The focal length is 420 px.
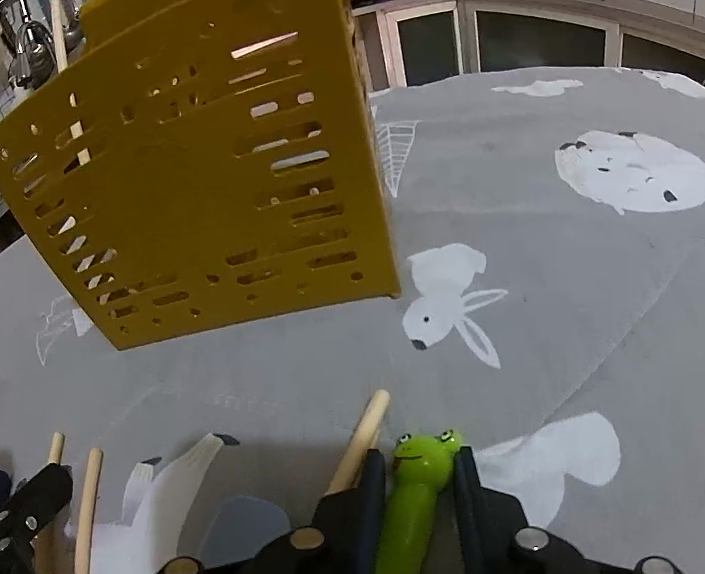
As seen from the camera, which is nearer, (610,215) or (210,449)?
(210,449)

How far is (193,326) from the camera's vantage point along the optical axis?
18.1 centimetres

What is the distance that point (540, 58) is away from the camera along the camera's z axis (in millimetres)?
1039

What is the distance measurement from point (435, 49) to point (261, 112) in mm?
1315

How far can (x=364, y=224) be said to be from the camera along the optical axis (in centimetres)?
14.9

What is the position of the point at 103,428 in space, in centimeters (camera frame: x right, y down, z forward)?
(-11.7, 5.8, 15.9)

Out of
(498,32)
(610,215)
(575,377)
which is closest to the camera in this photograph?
(575,377)

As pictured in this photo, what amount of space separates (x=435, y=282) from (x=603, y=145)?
0.160 metres

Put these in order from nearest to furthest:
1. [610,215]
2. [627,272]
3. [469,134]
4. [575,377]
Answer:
1. [575,377]
2. [627,272]
3. [610,215]
4. [469,134]

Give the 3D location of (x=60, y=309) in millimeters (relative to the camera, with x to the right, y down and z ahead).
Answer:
(-201, 6, 235)

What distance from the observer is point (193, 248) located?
0.503 ft

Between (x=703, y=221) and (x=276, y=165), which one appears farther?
(x=703, y=221)

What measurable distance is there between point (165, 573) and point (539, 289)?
0.154 metres

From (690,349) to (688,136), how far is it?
21.0 cm

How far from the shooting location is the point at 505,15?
40.36 inches

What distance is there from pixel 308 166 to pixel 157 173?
5.3 cm

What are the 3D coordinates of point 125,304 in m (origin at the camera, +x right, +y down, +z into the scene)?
(-0.105, 0.004, 0.172)

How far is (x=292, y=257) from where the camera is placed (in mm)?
158

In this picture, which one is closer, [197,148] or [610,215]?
[197,148]

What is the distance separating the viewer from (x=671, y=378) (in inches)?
4.39

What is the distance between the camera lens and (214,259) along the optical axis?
0.158 m

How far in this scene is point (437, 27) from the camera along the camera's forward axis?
1139 millimetres

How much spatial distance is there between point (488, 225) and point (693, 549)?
156 millimetres
